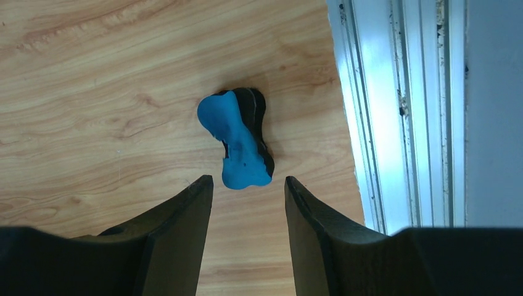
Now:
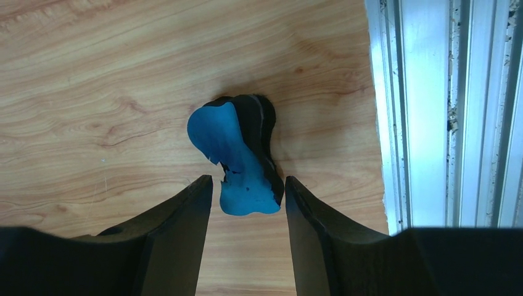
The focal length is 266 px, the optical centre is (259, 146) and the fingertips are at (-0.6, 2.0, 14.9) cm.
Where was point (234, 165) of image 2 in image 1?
[234, 143]
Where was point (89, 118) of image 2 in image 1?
[109, 114]
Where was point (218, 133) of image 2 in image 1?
[221, 117]
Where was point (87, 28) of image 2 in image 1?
[115, 38]
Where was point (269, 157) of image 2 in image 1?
[261, 140]
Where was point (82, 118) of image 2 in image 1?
[103, 114]
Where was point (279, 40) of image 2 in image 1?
[267, 45]
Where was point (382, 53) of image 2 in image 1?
[346, 56]
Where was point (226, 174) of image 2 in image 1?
[227, 151]
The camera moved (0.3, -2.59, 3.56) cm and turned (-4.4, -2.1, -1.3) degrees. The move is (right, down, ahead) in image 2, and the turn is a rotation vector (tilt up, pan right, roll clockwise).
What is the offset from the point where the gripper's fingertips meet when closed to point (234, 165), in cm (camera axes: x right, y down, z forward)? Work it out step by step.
Same point in image 1: (234, 143)
Lens distortion: small
With the camera's turn undone = (234, 143) rotated by (4.4, 2.1, 1.3) degrees = (244, 122)
Shift in y = 122 − 165 = -43 px
Pixels from centre = 122 − 146 = -24 px
Depth = (focal length × move down − pixels from centre × move ahead) ÷ shift = (266 × (-2.59) − (-24) × 3.56) ÷ (-43) = (-688.94 − (-85.44)) ÷ (-43) = -603.5 ÷ (-43) = 14.0 cm
Right of the camera = (x − centre x) × depth ÷ focal length = (234 − 259) × 14.0 ÷ 266 = -1.3 cm
Down from the camera = (y − centre y) × depth ÷ focal length = (165 − 146) × 14.0 ÷ 266 = 1.0 cm
Offset = (right, down, depth) − fingertips = (-1.3, 1.0, 14.0) − (-0.6, 2.0, 14.9) = (-0.7, -1.0, -0.9) cm
Is that point where the fingertips would close? maybe
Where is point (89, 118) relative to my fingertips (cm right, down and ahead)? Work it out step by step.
Same point in image 1: (109, 114)
Lens distortion: small
With the camera's turn undone = (109, 114) rotated by (4.4, 2.1, 1.3) degrees = (121, 91)
Shift in x = 121 − 89 = 32 px
Pixels from centre = 121 − 259 = -138 px
Depth = (focal length × move right − pixels from centre × move ahead) ÷ shift = (266 × 0.3 − (-138) × 3.56) ÷ 32 = (79.8 − (-491.28)) ÷ 32 = 571.08 ÷ 32 = 17.8 cm
Right of the camera = (x − centre x) × depth ÷ focal length = (89 − 259) × 17.8 ÷ 266 = -11.4 cm
Down from the camera = (y − centre y) × depth ÷ focal length = (118 − 146) × 17.8 ÷ 266 = -1.9 cm
Offset = (right, down, depth) − fingertips = (-11.4, -1.9, 17.8) − (-0.6, 2.0, 14.9) = (-10.8, -3.9, 2.9) cm
Is that point where the fingertips would close? no
